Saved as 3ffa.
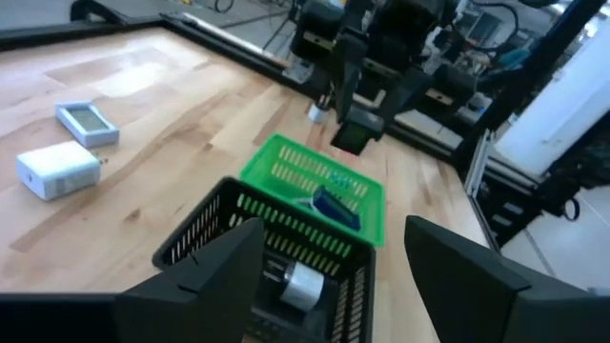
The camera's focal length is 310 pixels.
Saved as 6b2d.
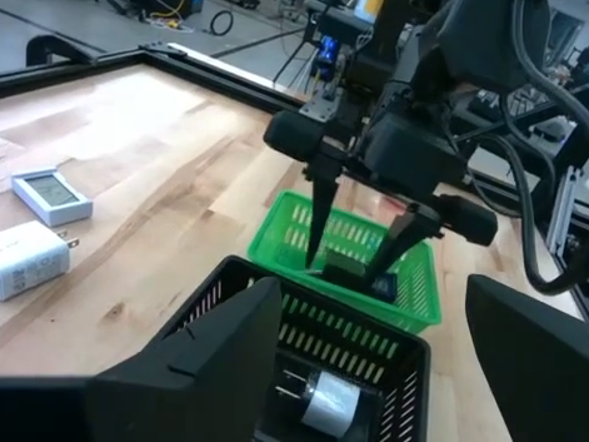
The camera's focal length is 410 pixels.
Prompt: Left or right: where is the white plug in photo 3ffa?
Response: Left.

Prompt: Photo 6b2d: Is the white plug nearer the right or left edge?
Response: Left.

